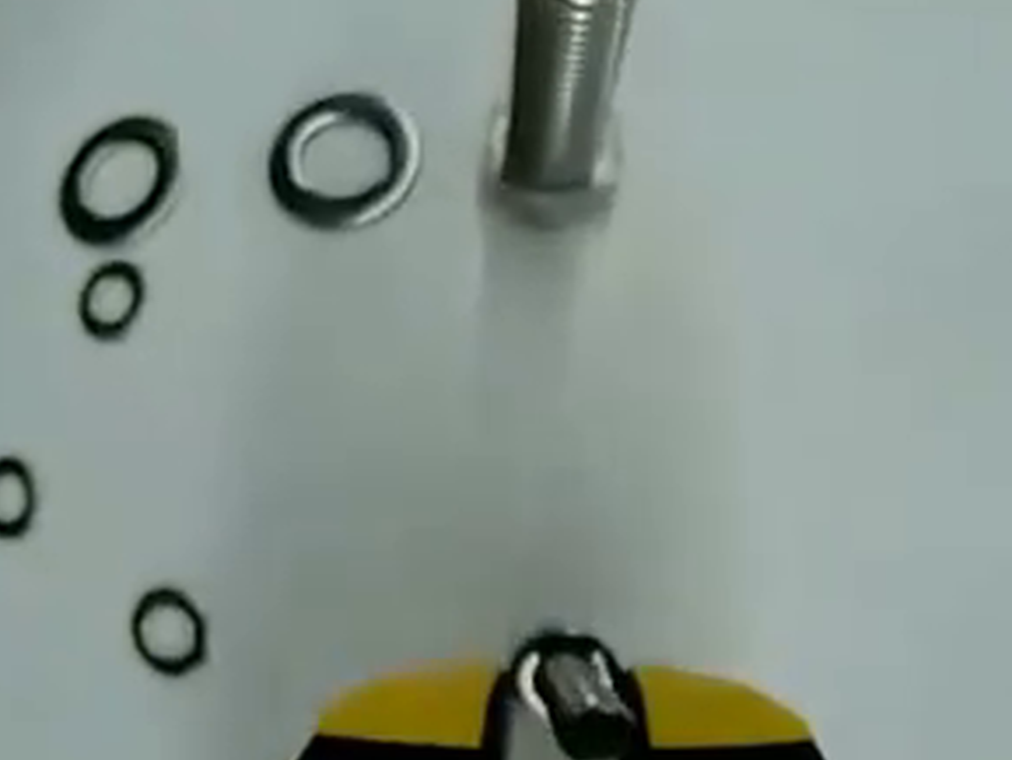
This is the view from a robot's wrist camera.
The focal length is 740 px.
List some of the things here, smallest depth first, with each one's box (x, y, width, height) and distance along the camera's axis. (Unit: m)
- black rubber ring: [60, 116, 119, 129]; 0.162 m
- black rubber ring: [270, 91, 147, 137]; 0.165 m

